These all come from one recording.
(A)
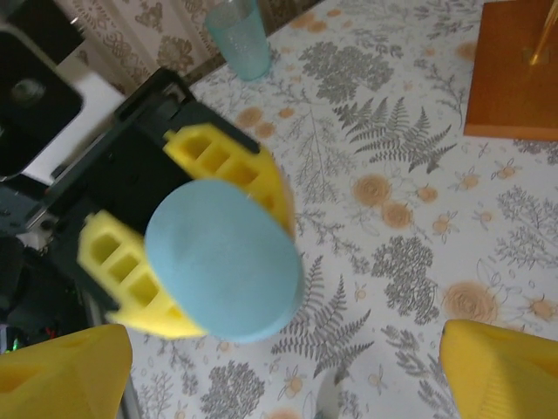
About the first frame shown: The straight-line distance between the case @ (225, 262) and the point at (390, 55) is 0.466m.
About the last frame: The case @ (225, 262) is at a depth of 0.104m.
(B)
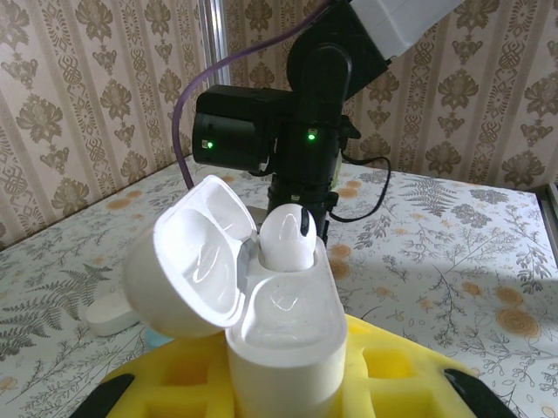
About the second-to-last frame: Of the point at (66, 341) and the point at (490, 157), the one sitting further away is the point at (490, 157).
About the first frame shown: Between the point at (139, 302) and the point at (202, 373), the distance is 0.248m.
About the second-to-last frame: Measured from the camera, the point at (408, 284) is 0.315m away.
